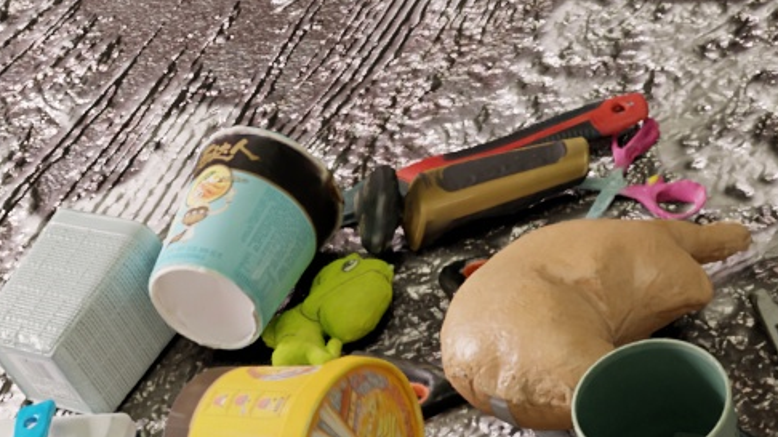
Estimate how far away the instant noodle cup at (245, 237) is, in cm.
97.8
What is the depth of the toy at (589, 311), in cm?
88.4
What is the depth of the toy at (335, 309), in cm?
97.5
